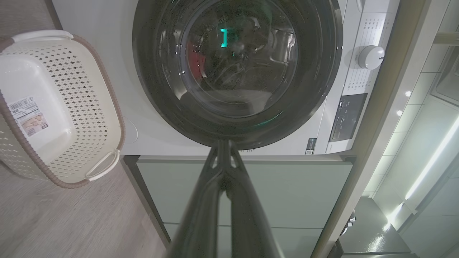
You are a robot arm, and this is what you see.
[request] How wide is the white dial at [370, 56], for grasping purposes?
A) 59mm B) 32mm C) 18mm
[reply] A) 59mm
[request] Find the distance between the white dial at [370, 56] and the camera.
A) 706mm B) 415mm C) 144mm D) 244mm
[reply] B) 415mm
